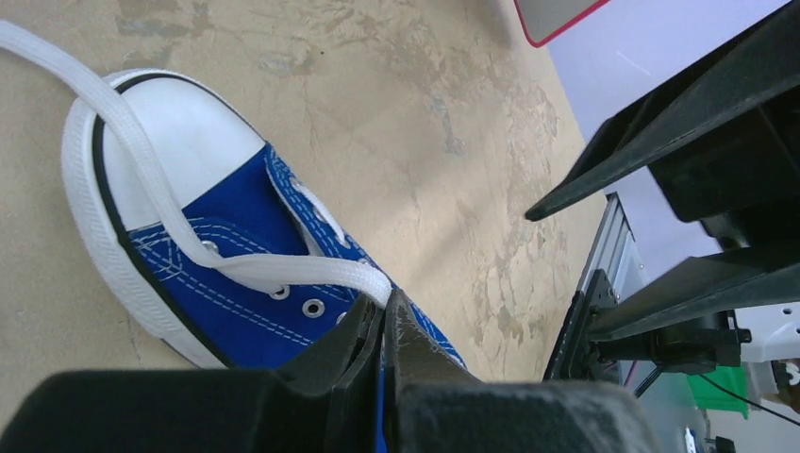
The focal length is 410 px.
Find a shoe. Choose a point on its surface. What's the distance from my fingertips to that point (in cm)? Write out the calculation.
Where the fingertips would meet: pixel (384, 299), depth ≈ 14.8 cm
Shoe: pixel (245, 240), depth ≈ 16.6 cm
Ahead = object depth - fingertip depth = 16.6 - 14.8 = 1.8 cm
Right of the fingertips ≈ -5.8 cm
Down from the fingertips ≈ -2.1 cm
Distance = √(ahead² + right² + down²) = √(1.8² + (-5.8)² + (-2.1)²) = 6.4 cm
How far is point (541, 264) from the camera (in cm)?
45.4
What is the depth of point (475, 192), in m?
0.381
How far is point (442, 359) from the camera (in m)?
0.084
